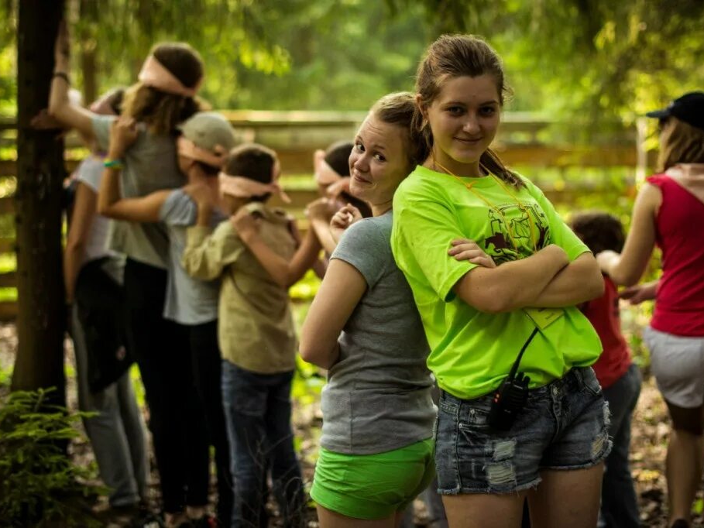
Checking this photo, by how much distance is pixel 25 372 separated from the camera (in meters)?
4.52

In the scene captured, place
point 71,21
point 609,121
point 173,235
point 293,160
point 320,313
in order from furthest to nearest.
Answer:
point 293,160
point 609,121
point 71,21
point 173,235
point 320,313

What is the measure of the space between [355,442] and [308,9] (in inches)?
593

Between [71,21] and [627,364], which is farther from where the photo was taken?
[71,21]

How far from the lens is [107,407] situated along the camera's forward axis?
16.0ft

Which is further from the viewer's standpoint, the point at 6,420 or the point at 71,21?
the point at 71,21

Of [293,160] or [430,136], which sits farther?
[293,160]

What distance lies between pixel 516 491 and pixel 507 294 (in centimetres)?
51

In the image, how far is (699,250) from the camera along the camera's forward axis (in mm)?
3875

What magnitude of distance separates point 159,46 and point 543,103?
17939mm

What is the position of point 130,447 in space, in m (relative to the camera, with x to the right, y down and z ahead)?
(-1.23, 1.02, 5.10)

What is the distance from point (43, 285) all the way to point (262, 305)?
1.21 m

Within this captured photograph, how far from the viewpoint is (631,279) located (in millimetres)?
3893

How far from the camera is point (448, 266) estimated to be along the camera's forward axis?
7.79ft

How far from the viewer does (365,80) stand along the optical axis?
69.7 ft

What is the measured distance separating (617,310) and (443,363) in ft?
5.79

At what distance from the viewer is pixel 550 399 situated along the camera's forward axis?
2.39 meters

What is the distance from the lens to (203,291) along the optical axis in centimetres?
426

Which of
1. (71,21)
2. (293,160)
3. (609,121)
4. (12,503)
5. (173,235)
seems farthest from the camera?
(293,160)

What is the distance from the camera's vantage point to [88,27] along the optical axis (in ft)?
19.9

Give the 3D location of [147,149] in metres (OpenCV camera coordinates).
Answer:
(-0.99, -0.55, 4.44)

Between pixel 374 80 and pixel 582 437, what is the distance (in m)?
19.9

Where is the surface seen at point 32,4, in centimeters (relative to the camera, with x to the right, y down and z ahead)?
(-153, -125, 443)
